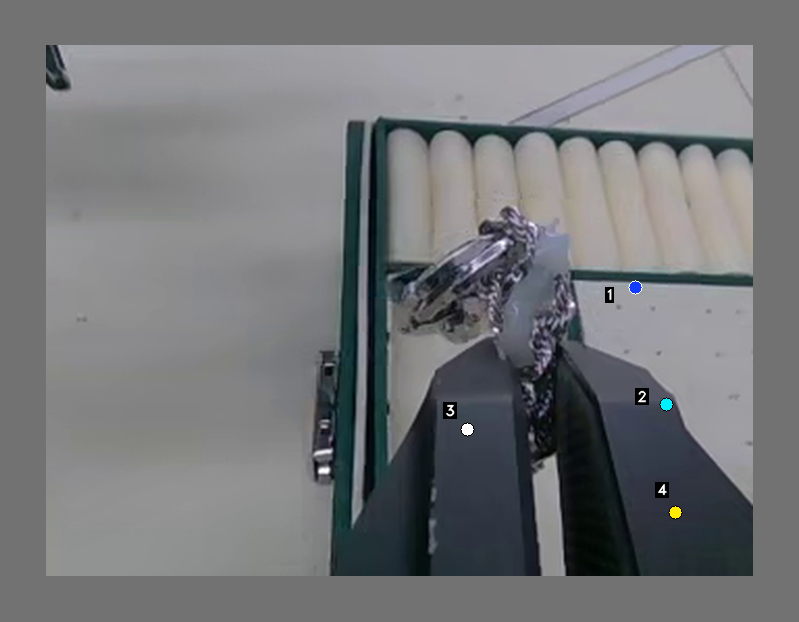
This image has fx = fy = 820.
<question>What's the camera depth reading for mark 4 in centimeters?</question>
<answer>I'd say 6.6 cm.</answer>
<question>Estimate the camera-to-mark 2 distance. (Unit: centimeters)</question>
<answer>The camera is 7.8 cm from mark 2.</answer>
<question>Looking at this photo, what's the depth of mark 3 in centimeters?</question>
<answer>About 7.4 cm from the camera.</answer>
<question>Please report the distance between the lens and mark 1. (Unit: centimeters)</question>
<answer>Maybe 23.9 cm.</answer>
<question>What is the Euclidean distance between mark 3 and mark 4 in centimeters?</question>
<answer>It comes to 1.9 cm.</answer>
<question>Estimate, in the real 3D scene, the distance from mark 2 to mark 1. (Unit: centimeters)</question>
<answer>Somewhere around 16.8 cm.</answer>
